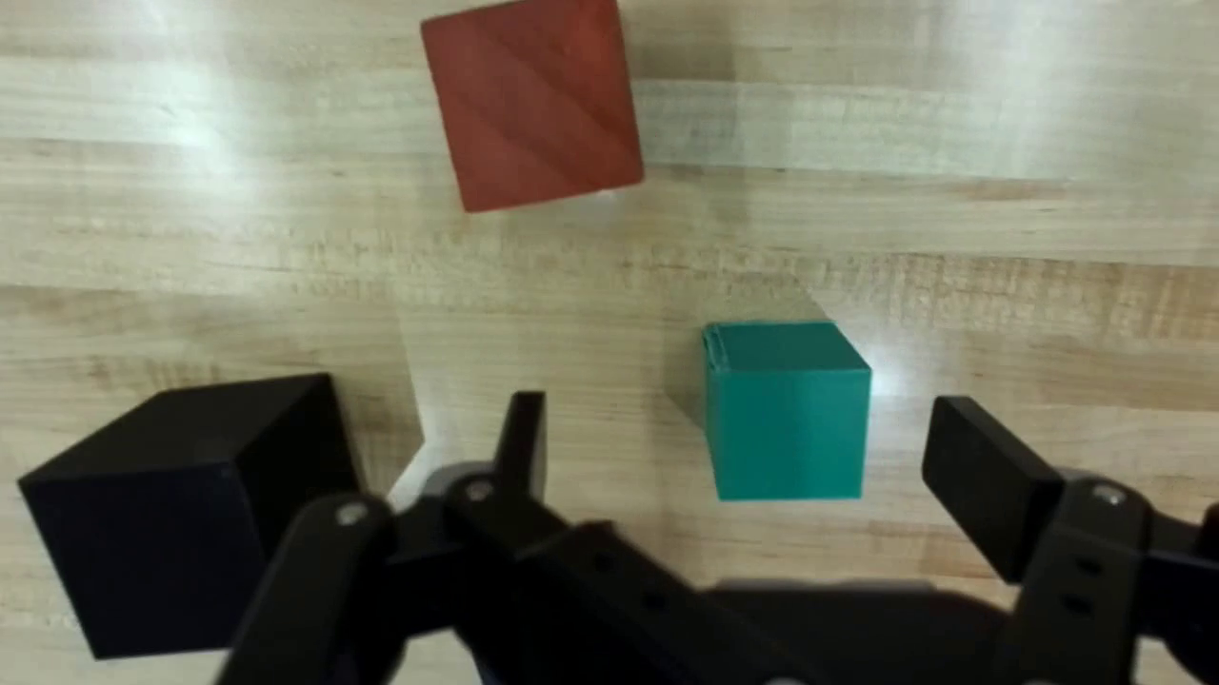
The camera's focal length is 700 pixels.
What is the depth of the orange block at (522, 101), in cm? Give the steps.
Real size ≈ 4.7 cm
Edges: (442, 117), (629, 82)
Apparent size = sqrt((629 - 442)^2 + (117 - 82)^2) = 190 px
Distance from the camera = focal length * real size / apparent size = 700 * 4.7 / 190 = 17.3 cm
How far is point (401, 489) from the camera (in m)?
0.28
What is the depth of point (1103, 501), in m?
0.11
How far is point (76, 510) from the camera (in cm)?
20.2
